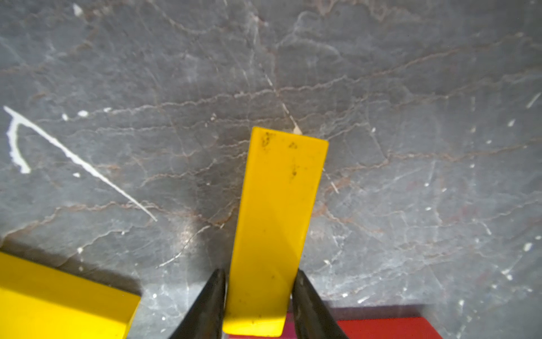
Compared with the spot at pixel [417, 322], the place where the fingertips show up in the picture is higher.
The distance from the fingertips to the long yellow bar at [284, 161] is 2 inches.
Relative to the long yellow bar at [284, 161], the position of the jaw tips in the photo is lower.
